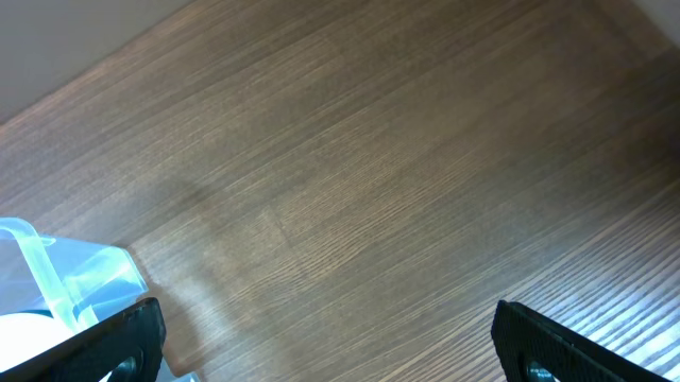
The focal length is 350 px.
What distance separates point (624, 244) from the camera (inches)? 14.1in.
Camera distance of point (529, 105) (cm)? 39.2cm.
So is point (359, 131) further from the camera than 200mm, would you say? Yes.
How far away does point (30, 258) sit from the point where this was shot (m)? 0.264m.
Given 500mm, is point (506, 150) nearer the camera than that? Yes.
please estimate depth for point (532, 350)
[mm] 79mm.
